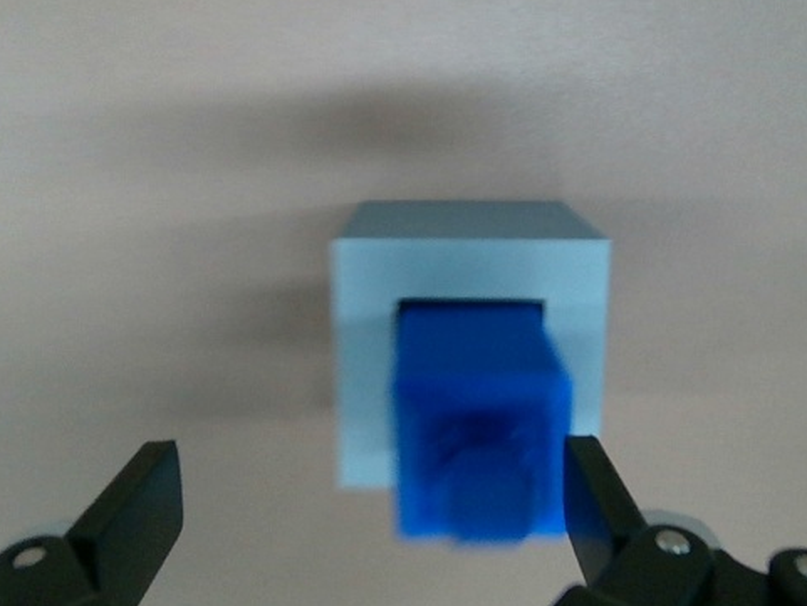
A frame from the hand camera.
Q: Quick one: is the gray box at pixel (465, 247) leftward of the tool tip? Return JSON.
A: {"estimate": false}
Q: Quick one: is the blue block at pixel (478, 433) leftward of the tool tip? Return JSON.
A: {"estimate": false}
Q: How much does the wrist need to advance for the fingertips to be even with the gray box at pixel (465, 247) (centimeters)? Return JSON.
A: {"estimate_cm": 6.5}
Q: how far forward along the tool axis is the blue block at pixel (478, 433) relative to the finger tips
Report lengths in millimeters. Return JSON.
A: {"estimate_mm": 14}
